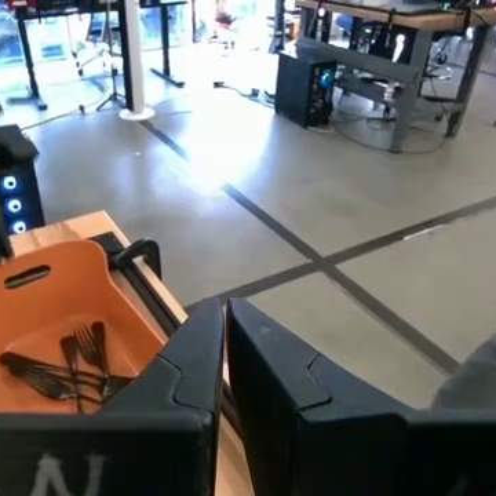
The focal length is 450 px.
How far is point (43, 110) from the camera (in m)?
4.129
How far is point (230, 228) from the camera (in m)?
2.425
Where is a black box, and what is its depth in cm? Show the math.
Pixel: (306, 69)
Opposite edges: (301, 126), (308, 51)
Size in the image = sqrt((308 - 301)**2 + (126 - 51)**2) = 75 px
Real size ~ 57.2 cm
Depth = focal length * real size / size in the image = 450 * 57.2 / 75 = 343.2 cm
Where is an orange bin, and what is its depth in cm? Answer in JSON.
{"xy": [31, 298], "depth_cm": 58.2}
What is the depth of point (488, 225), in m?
2.380
